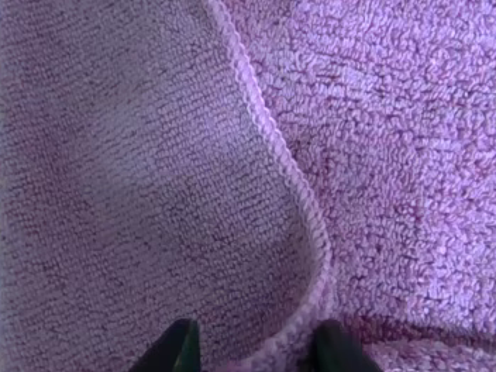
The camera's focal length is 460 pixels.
Which direction along each gripper axis, and how far, to get the fingertips on the cloth seen at (351,124)? Give it in centimeters.
=> 2.5 cm to the right; 3.6 cm up; 3.5 cm forward
